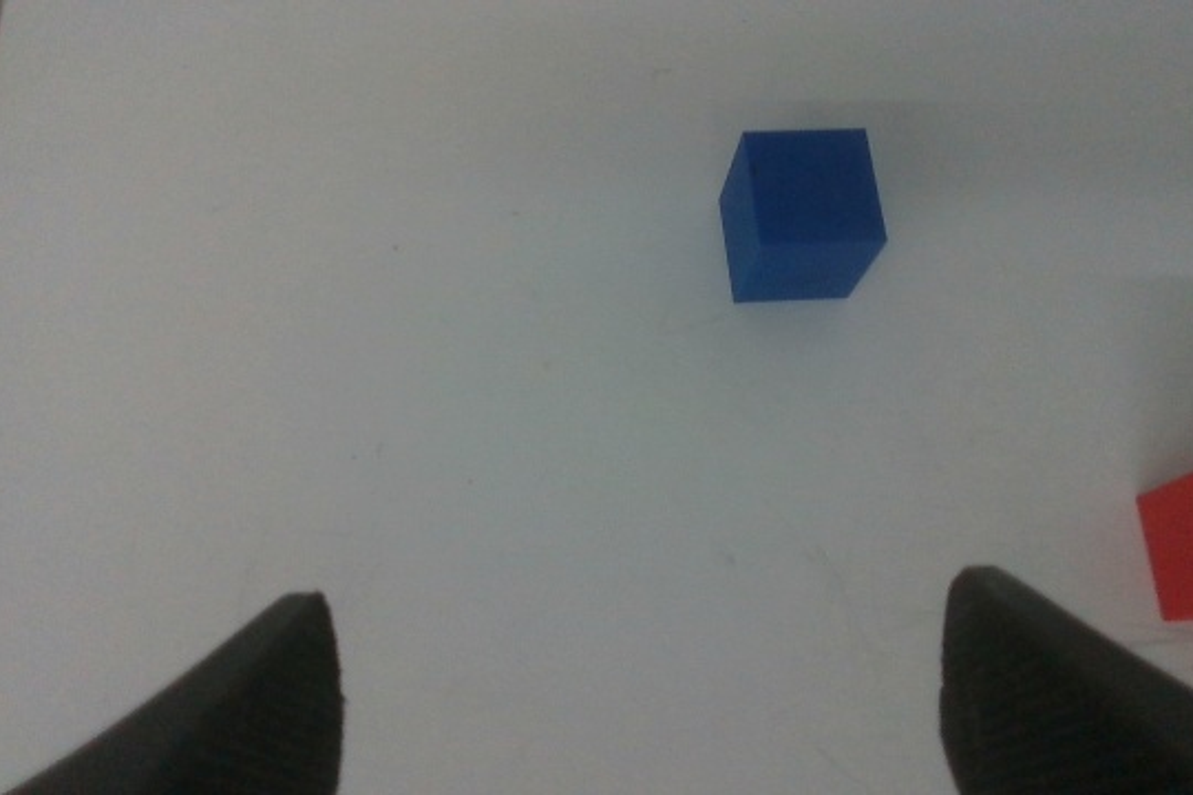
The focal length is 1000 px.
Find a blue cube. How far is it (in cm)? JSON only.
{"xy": [803, 217], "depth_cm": 38.2}
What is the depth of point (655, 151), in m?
0.449
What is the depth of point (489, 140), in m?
0.443
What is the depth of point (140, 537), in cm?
37.4
